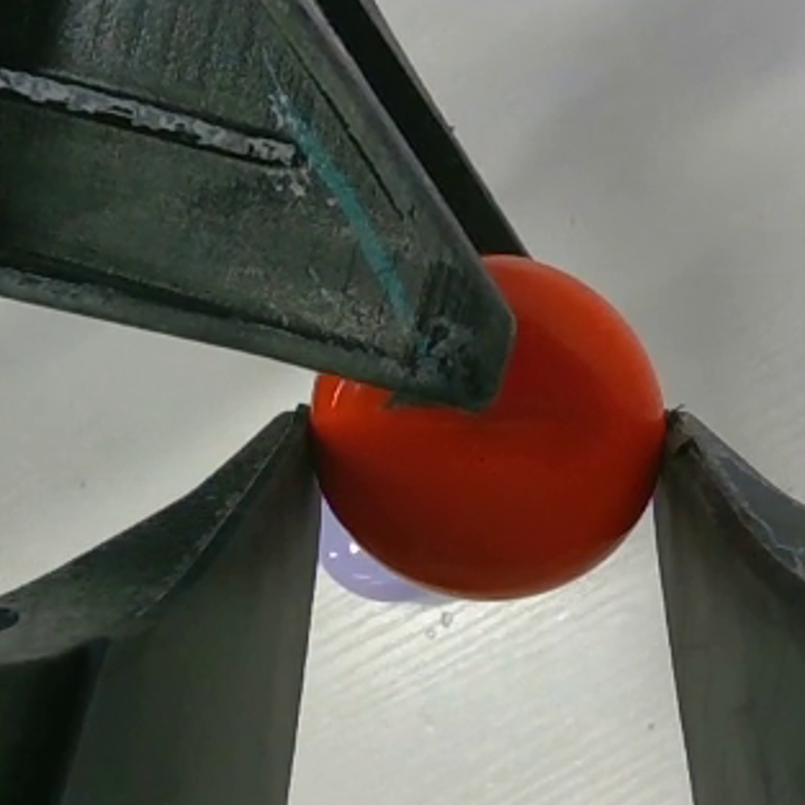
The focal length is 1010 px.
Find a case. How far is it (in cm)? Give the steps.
Position in the image: (531, 469)
Opposite edges: (317, 446), (665, 410)
Size in the image = √((665 − 317)² + (446 − 410)²) = 350 px
Real size ≈ 4.6 cm
Distance from the camera = focal length × real size ÷ size in the image = 1010 × 4.6 ÷ 350 = 13.3 cm
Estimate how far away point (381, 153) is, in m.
0.113
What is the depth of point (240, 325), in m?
0.117
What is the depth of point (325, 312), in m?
0.116
